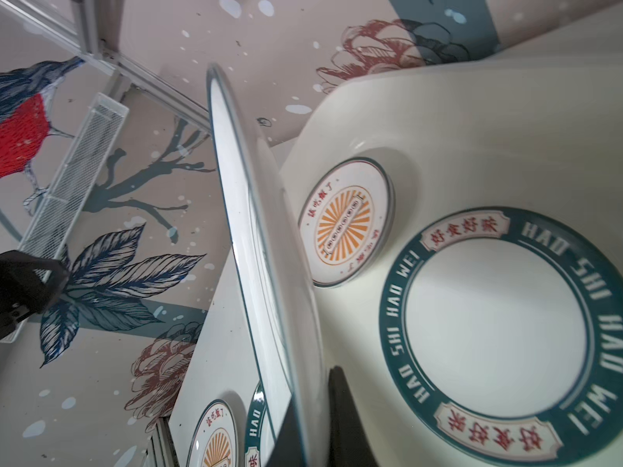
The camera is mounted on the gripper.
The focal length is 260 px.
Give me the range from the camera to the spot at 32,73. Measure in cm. 54.2 cm
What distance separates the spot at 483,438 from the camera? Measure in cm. 18.3 cm
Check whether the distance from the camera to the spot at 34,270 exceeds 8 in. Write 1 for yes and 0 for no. 1
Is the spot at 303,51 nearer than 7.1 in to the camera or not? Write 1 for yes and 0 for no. 0
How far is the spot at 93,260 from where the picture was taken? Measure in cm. 61.6 cm
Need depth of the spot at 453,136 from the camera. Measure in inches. 10.8 in
